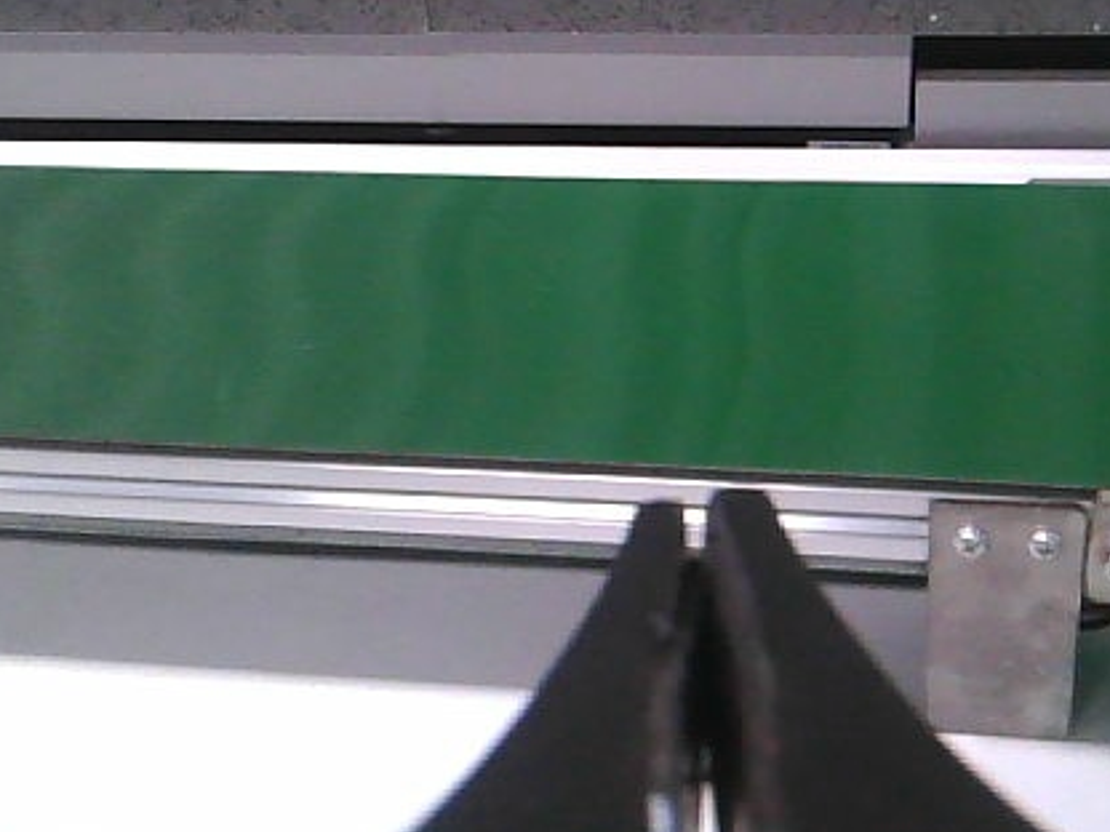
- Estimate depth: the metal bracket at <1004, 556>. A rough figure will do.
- 29cm
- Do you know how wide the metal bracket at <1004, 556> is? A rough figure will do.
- 3cm
